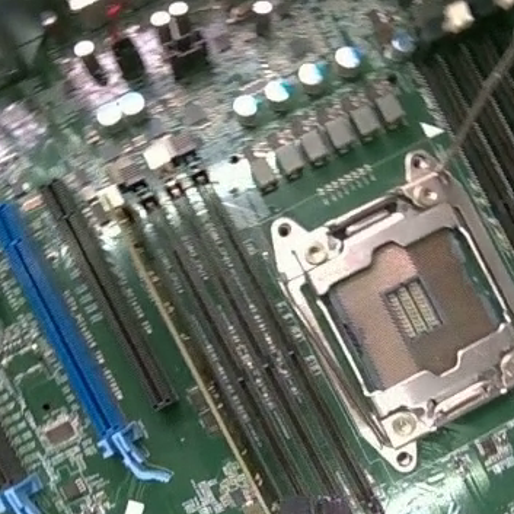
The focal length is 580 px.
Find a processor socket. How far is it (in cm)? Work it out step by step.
Pixel: (404, 294)
Endpoints: (356, 209), (467, 411)
Size in pixels = √((467 - 356)² + (411 - 209)²) = 230 px
Physical size ≈ 8.3 cm
Distance = focal length × physical size / size in pixels = 580 × 8.3 / 230 = 20.9 cm
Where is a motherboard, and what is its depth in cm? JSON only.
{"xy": [174, 290], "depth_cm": 20.9}
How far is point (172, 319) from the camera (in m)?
0.21
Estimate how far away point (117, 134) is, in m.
0.21
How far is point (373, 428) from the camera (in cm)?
20.5
